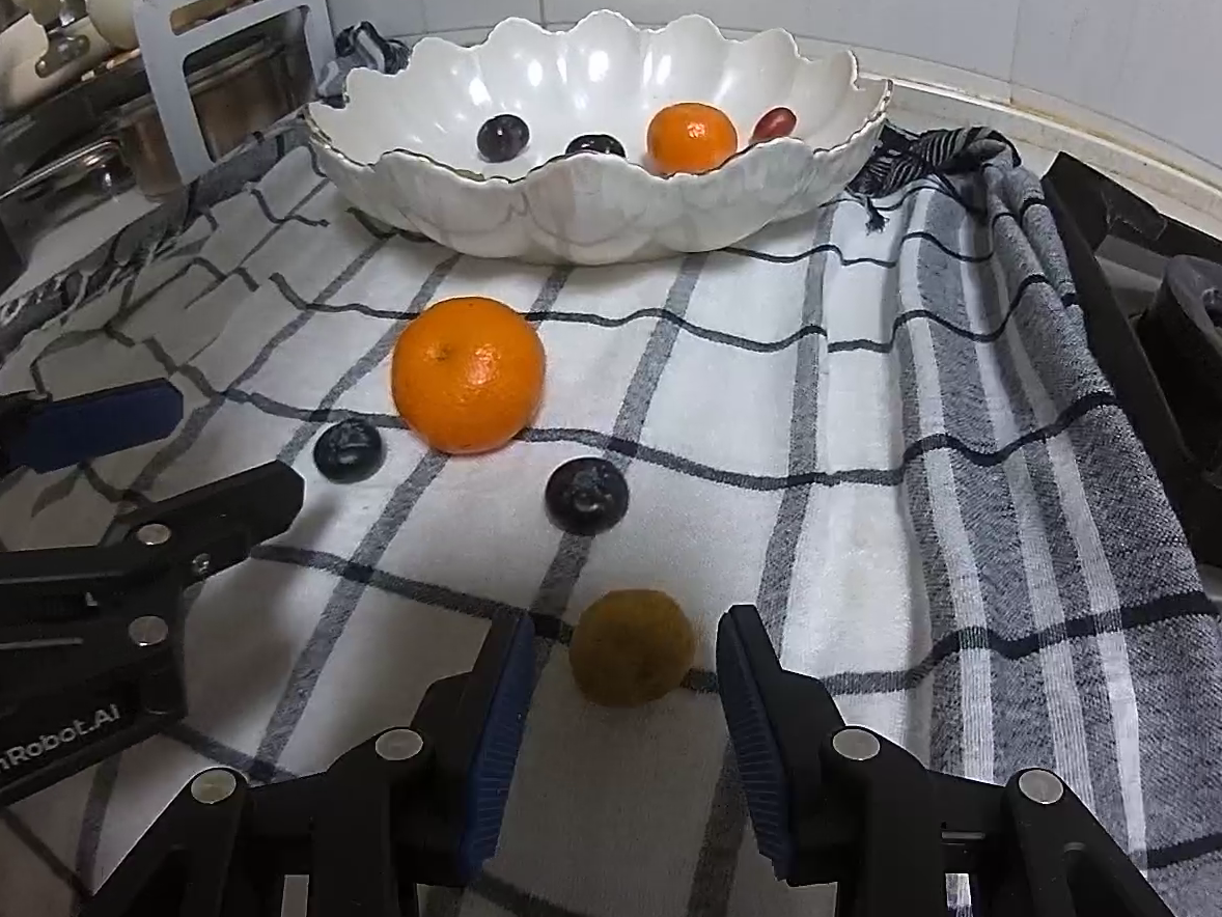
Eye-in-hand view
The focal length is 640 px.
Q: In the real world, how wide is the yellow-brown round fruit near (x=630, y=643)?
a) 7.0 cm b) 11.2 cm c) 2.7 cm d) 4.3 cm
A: c
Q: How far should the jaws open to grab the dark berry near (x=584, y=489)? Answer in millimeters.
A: 22 mm.
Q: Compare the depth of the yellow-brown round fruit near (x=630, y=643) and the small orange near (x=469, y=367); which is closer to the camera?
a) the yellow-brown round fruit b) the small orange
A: a
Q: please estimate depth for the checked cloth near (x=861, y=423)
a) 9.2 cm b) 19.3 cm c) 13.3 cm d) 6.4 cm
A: b
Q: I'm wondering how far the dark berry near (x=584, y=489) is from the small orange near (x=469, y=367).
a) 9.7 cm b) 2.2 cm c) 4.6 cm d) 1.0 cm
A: c
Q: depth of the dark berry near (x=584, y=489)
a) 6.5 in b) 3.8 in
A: a
